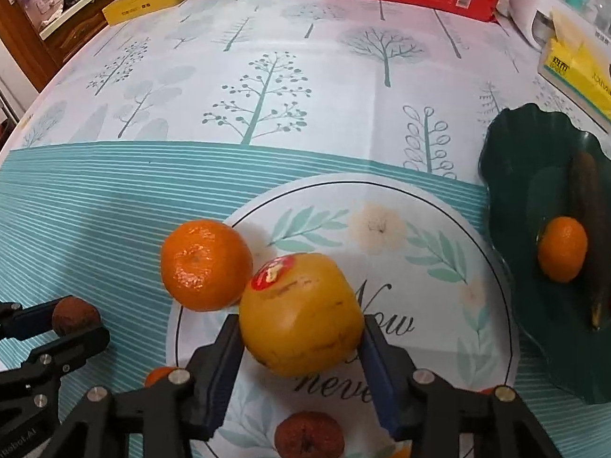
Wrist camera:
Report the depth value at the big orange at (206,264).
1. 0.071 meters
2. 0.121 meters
2.
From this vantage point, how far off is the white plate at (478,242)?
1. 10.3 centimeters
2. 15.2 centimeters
2.
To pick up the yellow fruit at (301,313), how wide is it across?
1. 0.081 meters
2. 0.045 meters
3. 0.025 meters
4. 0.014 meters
2.
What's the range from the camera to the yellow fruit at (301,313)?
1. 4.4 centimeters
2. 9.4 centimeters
2.
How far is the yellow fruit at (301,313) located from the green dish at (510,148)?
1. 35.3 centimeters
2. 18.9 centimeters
2.
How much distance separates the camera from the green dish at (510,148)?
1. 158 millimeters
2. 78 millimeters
1.
